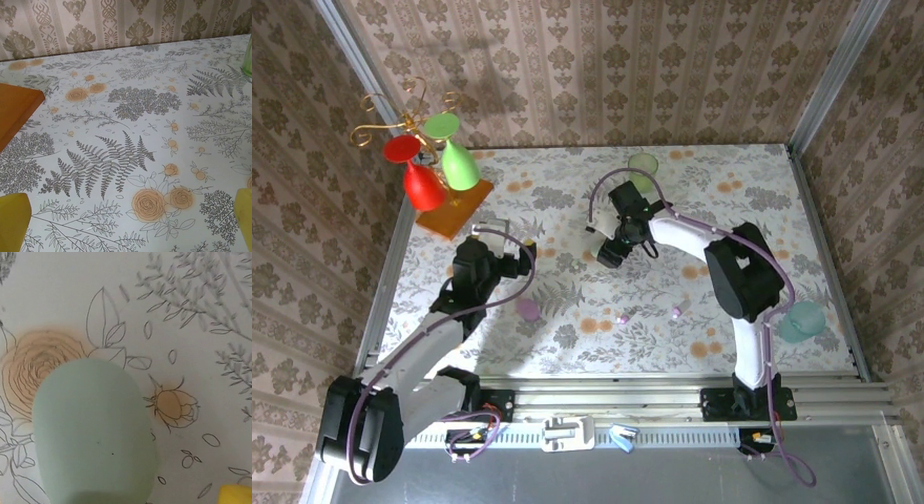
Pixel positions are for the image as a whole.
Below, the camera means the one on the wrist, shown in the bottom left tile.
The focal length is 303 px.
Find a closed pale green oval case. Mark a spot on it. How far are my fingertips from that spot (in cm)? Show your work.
Where the fingertips would meet: pixel (108, 500), depth ≈ 9.3 cm
Closed pale green oval case: pixel (93, 440), depth ≈ 10.0 cm
Forward = object depth − fingertip depth = 10.0 − 9.3 = 0.7 cm
Right of the fingertips ≈ -0.5 cm
Down from the fingertips ≈ -1.8 cm
Total distance = √(forward² + right² + down²) = √(0.7² + (-0.5)² + (-1.8)²) = 2.0 cm
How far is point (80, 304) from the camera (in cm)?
13.0
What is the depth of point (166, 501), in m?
0.128
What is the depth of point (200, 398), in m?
0.131
